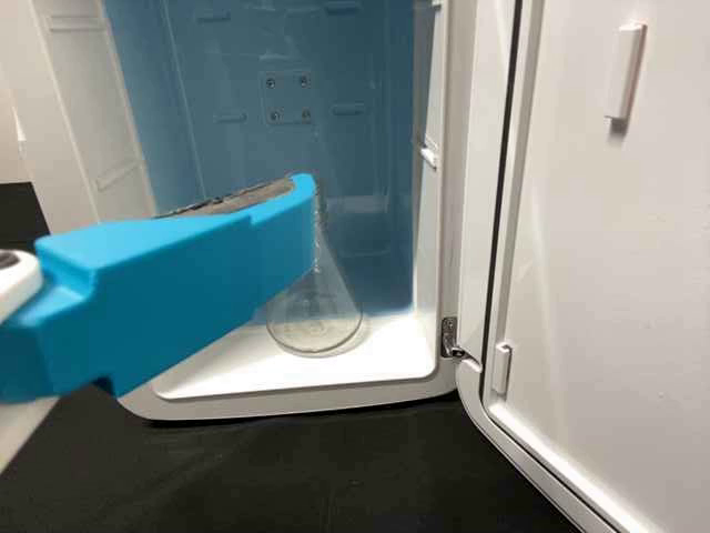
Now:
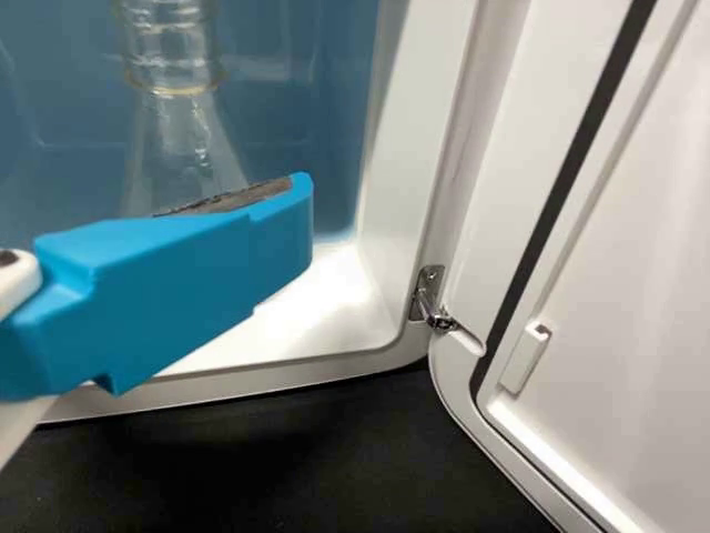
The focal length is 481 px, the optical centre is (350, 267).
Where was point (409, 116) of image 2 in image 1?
[427, 229]
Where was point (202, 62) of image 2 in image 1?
[314, 210]
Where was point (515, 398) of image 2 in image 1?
[504, 398]
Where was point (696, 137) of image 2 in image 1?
[537, 228]
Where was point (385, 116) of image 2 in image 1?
[419, 230]
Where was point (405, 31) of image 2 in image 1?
[422, 185]
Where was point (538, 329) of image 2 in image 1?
[504, 346]
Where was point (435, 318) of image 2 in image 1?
[452, 350]
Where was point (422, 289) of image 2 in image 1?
[445, 334]
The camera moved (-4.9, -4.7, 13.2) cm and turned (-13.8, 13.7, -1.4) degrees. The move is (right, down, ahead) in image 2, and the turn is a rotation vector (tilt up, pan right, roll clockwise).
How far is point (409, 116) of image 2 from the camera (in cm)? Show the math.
Match in image 1: (427, 229)
Lens distortion: small
Corrected for the turn = (427, 229) rotated by (13.8, -13.7, 1.4) degrees = (314, 109)
Disparity in x = 314 − 409 = -95 px
Pixels from centre = 314 − 350 = -36 px
Depth = (focal length × move right − pixels from centre × move ahead) ÷ disparity = (481 × (-4.9) − (-36) × 13.2) ÷ (-95) = (-2356.9 − (-475.2)) ÷ (-95) = -1881.7 ÷ (-95) = 19.8 cm
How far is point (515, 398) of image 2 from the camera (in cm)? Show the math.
Match in image 1: (504, 398)
Lens distortion: small
Corrected for the turn = (504, 398) rotated by (13.8, -13.7, 1.4) degrees = (379, 278)
Disparity in x = 379 − 515 = -136 px
Pixels from centre = 379 − 350 = 29 px
Depth = (focal length × move right − pixels from centre × move ahead) ÷ disparity = (481 × (-4.9) − 29 × 13.2) ÷ (-136) = (-2356.9 − 382.8) ÷ (-136) = -2739.7 ÷ (-136) = 20.1 cm
